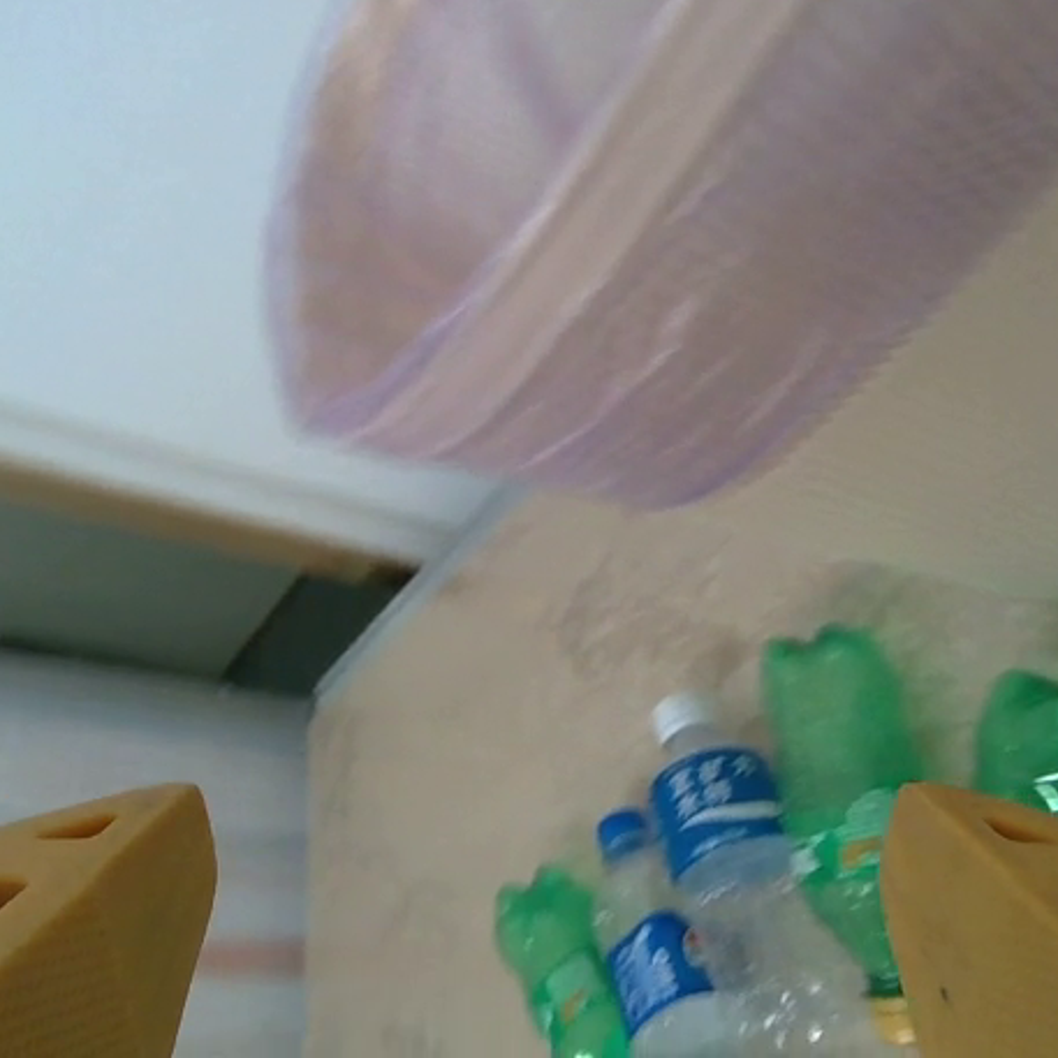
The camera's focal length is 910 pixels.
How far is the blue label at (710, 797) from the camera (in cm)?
40.6
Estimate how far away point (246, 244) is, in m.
0.65
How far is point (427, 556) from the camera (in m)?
0.98
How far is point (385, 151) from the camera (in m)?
0.36
